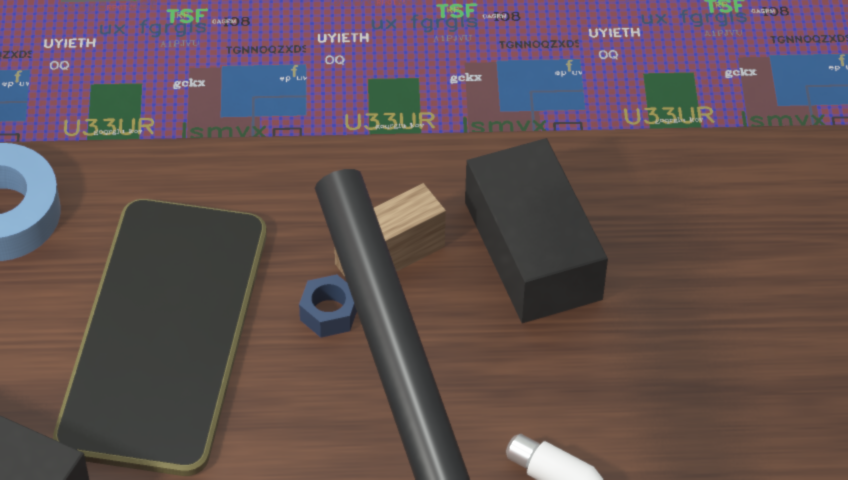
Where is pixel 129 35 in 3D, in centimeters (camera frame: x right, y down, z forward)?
(-30.5, -21.2, 239.6)

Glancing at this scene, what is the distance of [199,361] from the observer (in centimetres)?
111.3

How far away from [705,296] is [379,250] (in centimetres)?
22.3

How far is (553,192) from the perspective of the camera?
114.2cm

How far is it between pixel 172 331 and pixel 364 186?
0.532 feet

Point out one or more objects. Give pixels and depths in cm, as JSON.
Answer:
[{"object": "plug", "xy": [548, 461], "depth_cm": 107.1}, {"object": "box", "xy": [535, 230], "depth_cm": 112.8}]

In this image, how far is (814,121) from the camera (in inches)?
91.94

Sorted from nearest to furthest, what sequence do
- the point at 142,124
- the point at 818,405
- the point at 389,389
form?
the point at 389,389 < the point at 818,405 < the point at 142,124

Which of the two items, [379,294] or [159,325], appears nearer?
[379,294]

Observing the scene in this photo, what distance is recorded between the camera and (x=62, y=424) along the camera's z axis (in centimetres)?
109.0

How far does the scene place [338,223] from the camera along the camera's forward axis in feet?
3.281

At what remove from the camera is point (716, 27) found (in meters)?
2.411

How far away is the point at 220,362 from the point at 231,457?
0.162 feet

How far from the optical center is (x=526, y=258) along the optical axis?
111.7 centimetres

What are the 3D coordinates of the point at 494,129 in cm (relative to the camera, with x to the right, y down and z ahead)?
(7.1, -11.1, 232.5)

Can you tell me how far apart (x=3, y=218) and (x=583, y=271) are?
0.947ft

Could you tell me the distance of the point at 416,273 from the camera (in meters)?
1.156

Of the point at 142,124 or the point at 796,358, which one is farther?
the point at 142,124
